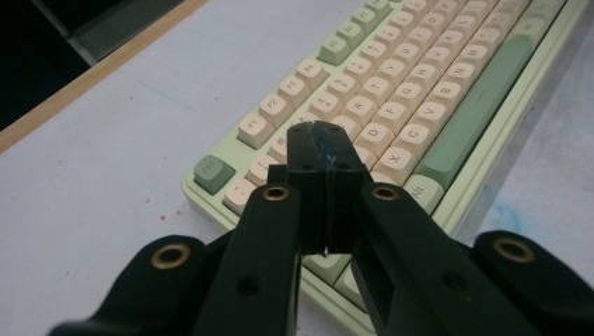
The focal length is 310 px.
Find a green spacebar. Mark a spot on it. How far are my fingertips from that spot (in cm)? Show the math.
Where the fingertips would meet: pixel (310, 154), depth ≈ 10.8 cm
Green spacebar: pixel (446, 156), depth ≈ 15.4 cm
Ahead = object depth - fingertip depth = 15.4 - 10.8 = 4.6 cm
Right of the fingertips ≈ 7.1 cm
Down from the fingertips ≈ -0.1 cm
Total distance = √(ahead² + right² + down²) = √(4.6² + 7.1² + (-0.1)²) = 8.5 cm
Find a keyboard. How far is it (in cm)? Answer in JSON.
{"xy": [423, 73], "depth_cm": 18.7}
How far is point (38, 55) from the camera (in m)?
1.333
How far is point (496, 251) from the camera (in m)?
0.061
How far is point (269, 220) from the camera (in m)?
0.069
